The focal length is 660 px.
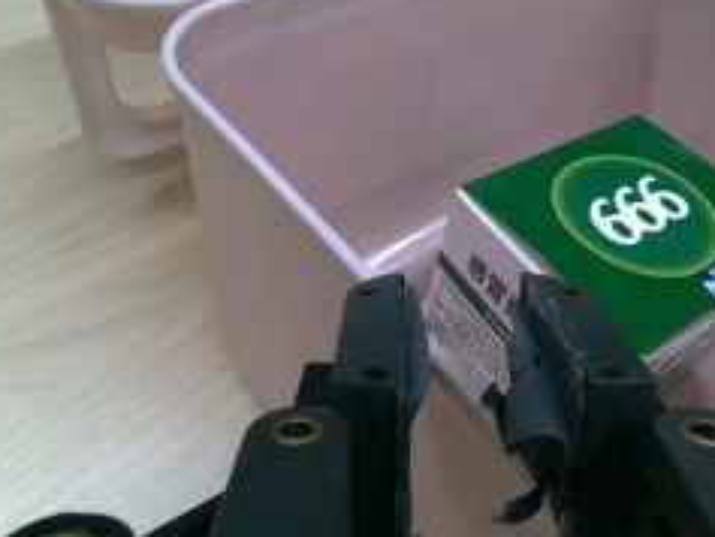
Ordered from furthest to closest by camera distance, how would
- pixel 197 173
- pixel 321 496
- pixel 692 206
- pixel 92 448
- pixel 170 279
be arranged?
pixel 170 279 → pixel 92 448 → pixel 692 206 → pixel 197 173 → pixel 321 496

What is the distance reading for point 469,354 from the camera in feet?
0.741

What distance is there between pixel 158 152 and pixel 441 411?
0.821ft

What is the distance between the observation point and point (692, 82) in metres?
0.261

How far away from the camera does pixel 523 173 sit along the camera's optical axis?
205mm

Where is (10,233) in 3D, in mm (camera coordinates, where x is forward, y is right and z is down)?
(274, -139, -14)

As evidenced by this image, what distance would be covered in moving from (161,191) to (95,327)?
0.074 metres

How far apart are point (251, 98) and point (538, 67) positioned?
0.129 meters

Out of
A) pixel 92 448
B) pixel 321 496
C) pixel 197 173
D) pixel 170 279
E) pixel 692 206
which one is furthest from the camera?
pixel 170 279

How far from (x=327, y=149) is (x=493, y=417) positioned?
0.147 m

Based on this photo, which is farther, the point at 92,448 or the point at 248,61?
the point at 92,448

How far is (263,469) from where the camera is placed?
64 millimetres

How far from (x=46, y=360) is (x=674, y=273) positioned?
21.1 cm

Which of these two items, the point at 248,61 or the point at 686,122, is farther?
the point at 686,122

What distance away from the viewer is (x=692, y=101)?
26.4 cm

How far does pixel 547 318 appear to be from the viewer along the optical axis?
9.0 centimetres

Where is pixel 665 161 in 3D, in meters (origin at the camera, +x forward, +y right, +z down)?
(0.212, 0.103, -0.036)

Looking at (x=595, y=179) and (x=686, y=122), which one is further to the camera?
(x=686, y=122)

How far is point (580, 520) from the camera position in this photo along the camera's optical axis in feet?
0.250

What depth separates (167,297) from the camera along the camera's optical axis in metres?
0.260

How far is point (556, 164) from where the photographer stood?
0.208 meters

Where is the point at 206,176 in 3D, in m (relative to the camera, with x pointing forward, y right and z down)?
(0.160, -0.035, -0.022)

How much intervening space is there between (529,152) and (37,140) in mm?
224
